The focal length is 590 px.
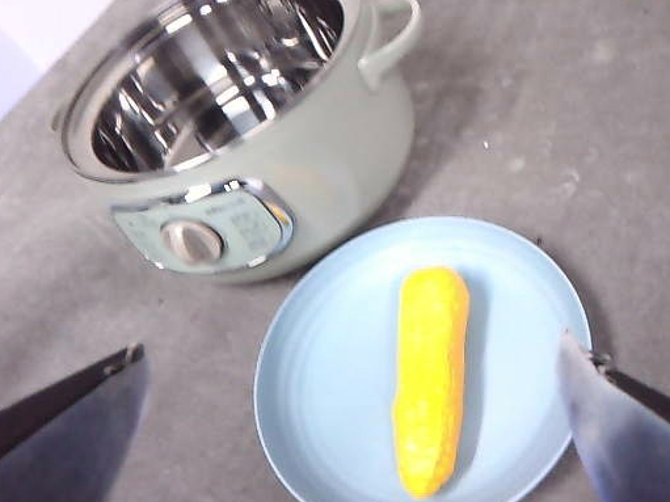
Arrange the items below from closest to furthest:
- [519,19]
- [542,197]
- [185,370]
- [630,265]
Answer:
[630,265]
[542,197]
[185,370]
[519,19]

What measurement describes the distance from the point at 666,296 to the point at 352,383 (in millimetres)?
189

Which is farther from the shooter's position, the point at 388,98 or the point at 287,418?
the point at 388,98

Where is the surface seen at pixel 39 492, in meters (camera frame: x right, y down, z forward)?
(-0.044, 0.036, 0.091)

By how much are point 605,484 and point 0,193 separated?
29.62 inches

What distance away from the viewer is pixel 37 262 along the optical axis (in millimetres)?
591

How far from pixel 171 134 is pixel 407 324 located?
0.924 ft

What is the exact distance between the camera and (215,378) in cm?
42.0

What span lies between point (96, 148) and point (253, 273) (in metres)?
0.141

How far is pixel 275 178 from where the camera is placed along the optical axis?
0.359 metres

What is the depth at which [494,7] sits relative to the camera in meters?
0.547

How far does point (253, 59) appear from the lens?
0.515 m

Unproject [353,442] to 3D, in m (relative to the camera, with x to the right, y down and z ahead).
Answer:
(0.011, 0.112, 0.345)

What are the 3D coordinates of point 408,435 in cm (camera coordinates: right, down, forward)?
(3.8, 9.6, 30.6)

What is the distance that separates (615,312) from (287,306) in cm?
20.4

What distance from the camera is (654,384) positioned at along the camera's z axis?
303 mm

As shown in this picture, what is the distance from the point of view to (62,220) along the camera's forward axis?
62.1cm

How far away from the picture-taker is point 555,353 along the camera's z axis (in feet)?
1.077

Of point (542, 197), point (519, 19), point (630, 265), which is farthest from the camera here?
point (519, 19)

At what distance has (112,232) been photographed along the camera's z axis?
57.4cm

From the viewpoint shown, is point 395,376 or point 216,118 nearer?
point 395,376

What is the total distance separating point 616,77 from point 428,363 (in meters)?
0.275

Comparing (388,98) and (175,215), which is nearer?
(175,215)
